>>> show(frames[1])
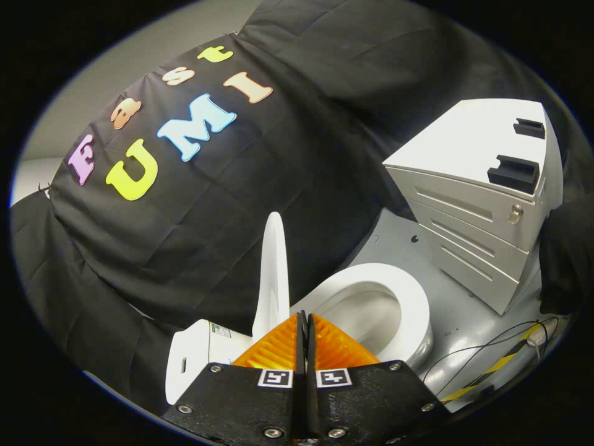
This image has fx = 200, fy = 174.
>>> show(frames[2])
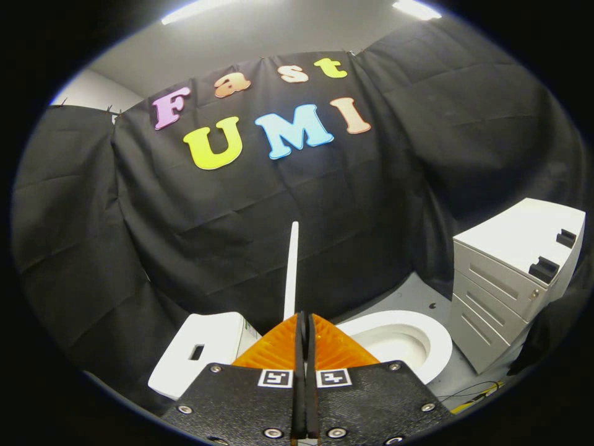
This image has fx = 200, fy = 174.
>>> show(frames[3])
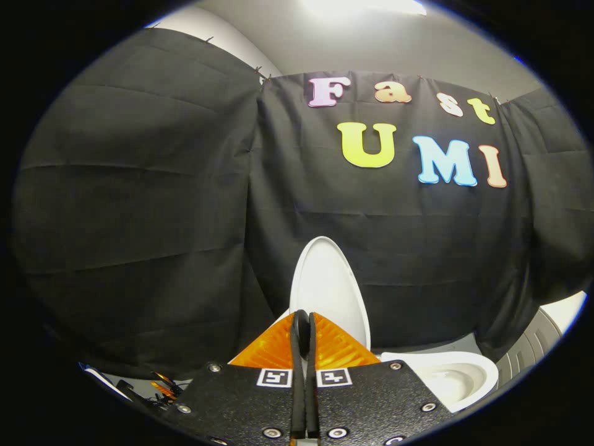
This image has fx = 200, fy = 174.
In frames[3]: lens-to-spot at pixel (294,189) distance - 1.057m.
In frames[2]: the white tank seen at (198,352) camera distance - 0.339m.
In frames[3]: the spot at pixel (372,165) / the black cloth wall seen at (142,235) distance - 1.106m.
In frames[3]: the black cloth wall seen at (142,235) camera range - 0.588m.
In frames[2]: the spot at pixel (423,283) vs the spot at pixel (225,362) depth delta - 0.815m.
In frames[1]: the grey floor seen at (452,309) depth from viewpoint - 0.498m.
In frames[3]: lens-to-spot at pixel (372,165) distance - 0.971m.
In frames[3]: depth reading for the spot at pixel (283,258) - 1.044m.
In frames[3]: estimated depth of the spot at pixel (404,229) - 0.904m.
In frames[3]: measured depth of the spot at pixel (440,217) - 0.850m.
